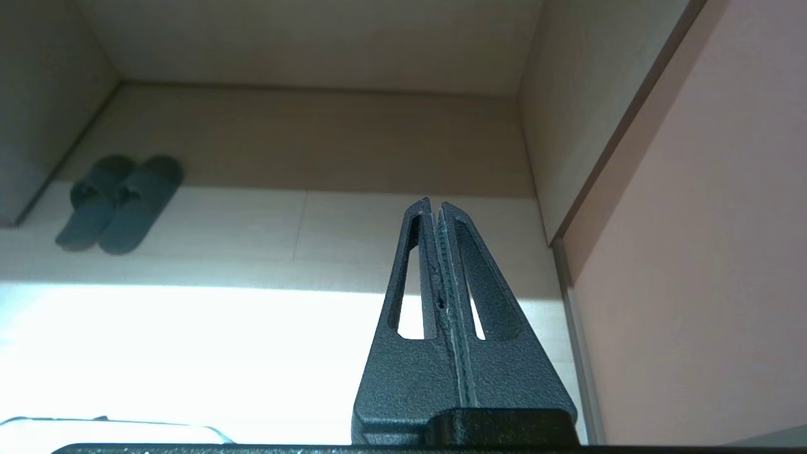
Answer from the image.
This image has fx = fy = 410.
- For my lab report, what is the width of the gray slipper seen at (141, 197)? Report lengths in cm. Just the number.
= 10.4
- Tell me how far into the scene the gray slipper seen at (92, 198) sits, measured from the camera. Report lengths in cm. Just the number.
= 89.5
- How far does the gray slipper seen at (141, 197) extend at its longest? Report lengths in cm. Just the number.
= 25.1
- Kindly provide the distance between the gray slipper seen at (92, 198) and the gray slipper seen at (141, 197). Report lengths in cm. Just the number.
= 11.3
